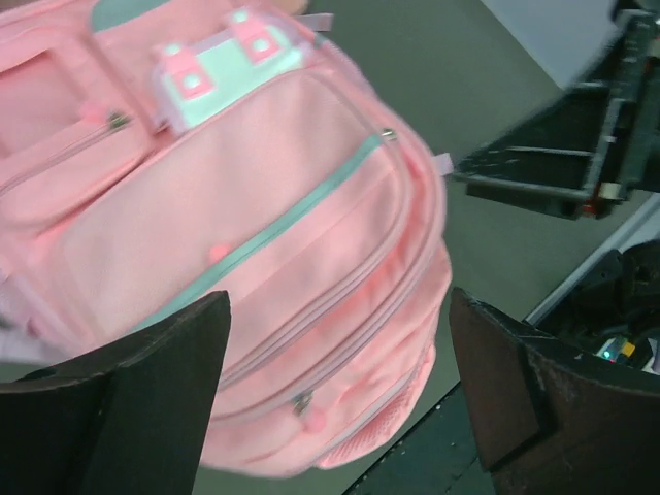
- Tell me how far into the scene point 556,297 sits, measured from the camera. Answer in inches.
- 19.2in
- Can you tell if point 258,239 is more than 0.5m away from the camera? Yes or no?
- no
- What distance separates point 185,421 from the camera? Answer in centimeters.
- 10.6cm
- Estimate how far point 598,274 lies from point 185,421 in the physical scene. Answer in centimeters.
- 55.2cm
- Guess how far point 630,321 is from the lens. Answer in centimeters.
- 40.6cm
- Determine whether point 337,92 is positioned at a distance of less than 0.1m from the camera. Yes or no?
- no
